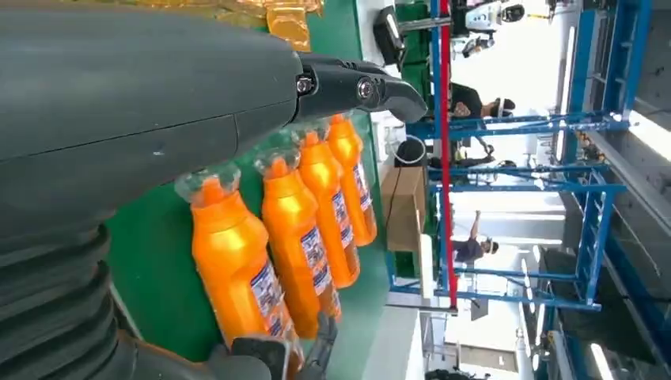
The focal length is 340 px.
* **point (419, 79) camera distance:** 2514 millimetres.
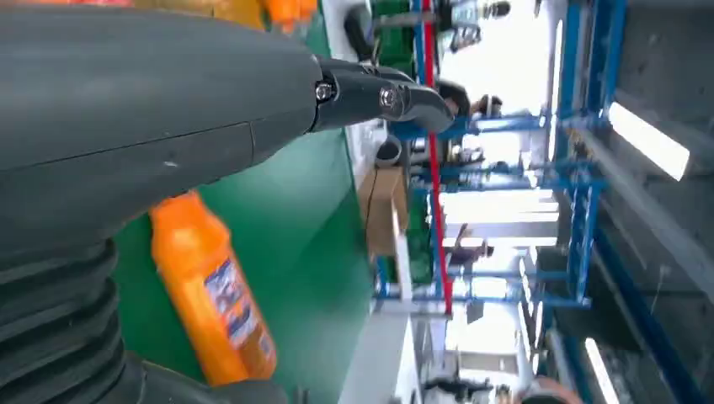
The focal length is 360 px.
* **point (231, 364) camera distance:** 419 millimetres.
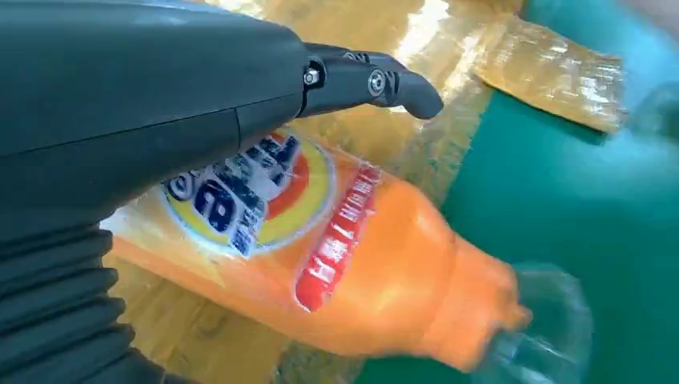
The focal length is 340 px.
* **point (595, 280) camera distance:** 182 millimetres.
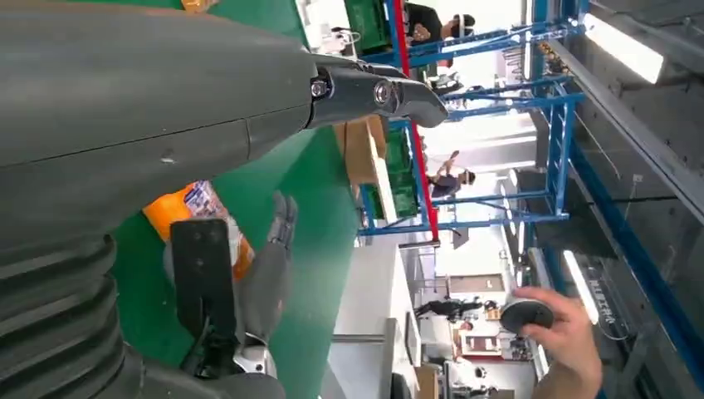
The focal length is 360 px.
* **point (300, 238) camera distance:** 782 millimetres.
